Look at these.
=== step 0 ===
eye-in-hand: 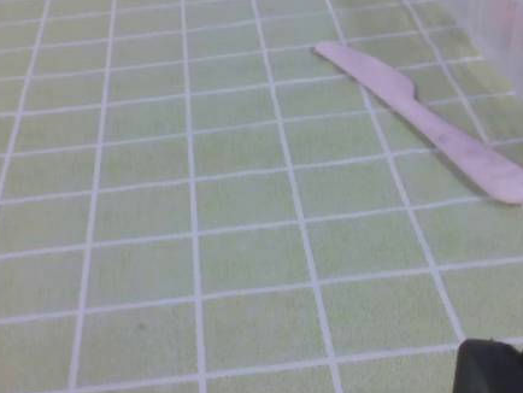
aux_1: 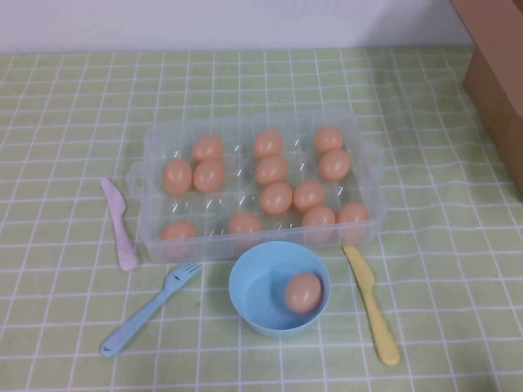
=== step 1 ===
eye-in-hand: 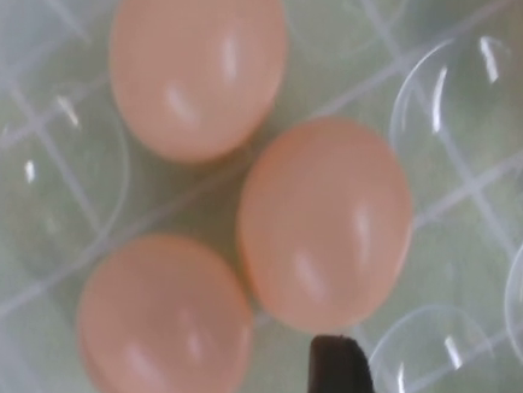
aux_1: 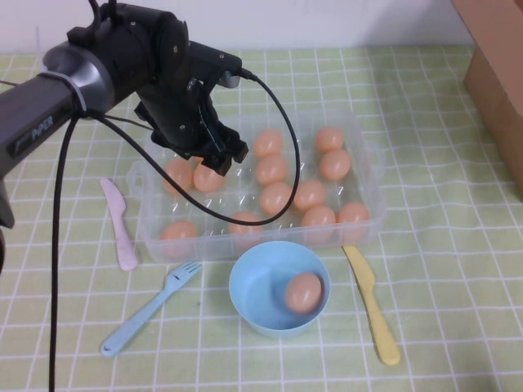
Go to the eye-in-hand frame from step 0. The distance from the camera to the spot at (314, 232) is 328mm.
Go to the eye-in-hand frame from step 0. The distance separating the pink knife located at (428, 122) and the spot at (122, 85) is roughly 180mm.
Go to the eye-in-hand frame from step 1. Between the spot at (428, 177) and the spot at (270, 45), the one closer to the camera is the spot at (270, 45).
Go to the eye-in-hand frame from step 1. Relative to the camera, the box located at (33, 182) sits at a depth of 207mm.
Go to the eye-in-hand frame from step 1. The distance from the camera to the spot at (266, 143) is 204mm.
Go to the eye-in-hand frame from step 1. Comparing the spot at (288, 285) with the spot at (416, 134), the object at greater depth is the spot at (416, 134).
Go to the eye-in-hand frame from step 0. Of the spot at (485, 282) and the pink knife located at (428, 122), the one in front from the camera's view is the spot at (485, 282).
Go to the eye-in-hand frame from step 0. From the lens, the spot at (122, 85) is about 438mm away.
